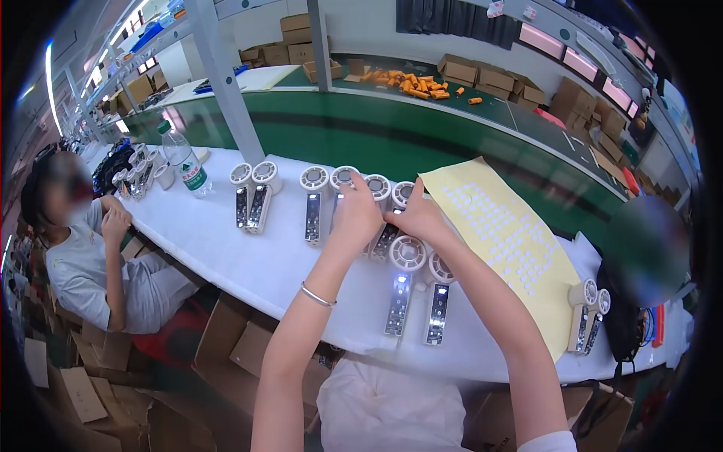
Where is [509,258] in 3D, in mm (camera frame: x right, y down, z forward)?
(308, 56, 382)

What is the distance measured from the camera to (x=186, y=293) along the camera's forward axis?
2.449 ft

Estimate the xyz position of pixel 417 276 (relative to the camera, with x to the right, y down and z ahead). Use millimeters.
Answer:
(106, 78, 371)

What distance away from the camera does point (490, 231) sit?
0.411m

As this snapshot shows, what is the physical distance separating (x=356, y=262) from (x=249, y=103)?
0.946 m

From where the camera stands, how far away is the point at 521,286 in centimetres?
35.0

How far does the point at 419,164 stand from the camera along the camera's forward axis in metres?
0.730

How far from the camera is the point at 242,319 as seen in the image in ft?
2.913

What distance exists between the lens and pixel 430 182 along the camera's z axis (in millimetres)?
475

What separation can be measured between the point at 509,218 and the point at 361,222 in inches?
14.13

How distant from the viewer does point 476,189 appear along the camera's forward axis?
47.1 centimetres

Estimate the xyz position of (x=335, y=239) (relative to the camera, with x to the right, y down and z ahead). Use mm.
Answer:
(-23, 12, 284)

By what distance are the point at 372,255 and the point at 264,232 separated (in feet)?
0.703

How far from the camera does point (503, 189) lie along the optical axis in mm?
474

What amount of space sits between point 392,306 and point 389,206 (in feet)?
0.611

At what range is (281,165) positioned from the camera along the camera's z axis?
52.1cm
